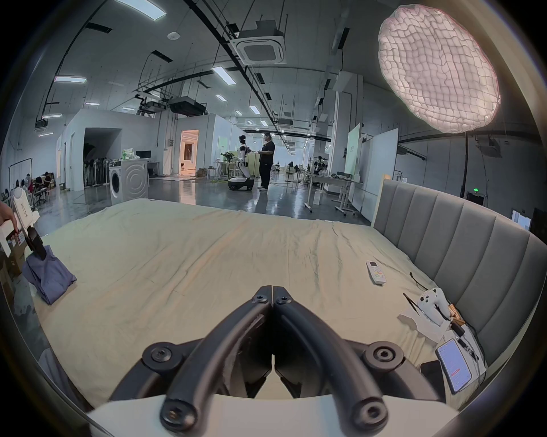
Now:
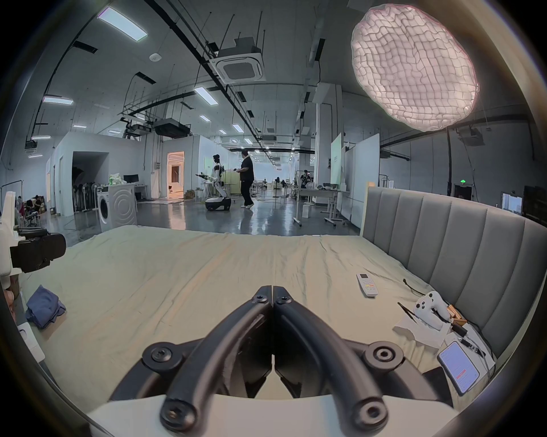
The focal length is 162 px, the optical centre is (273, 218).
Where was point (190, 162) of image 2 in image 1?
[204, 140]
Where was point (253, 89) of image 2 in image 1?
[272, 71]
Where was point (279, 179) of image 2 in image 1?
[293, 164]
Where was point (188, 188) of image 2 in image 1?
[200, 166]
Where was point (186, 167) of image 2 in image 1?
[200, 145]
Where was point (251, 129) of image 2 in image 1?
[267, 112]
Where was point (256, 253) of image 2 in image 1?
[270, 231]
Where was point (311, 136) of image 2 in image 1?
[329, 124]
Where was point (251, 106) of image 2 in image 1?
[269, 88]
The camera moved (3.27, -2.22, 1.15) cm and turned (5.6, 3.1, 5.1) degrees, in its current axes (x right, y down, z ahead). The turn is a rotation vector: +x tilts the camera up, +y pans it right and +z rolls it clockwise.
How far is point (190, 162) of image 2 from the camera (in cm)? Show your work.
Same point in image 1: (204, 140)
Lens distortion: too large to triangulate
Estimated depth ~ 631.4 cm
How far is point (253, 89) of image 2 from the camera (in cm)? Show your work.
Same point in image 1: (272, 71)
Lens distortion: too large to triangulate
Estimated depth ~ 519.2 cm
